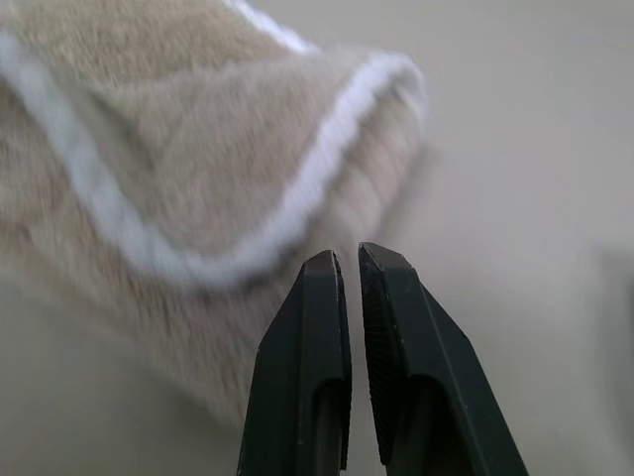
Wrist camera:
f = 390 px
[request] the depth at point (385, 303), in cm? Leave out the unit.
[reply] 6.9
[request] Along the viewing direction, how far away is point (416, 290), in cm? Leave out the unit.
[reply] 7.2
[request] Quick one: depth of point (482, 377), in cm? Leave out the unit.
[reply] 6.1
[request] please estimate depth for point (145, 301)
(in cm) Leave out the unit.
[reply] 8.6
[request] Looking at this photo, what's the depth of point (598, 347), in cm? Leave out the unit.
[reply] 12.0
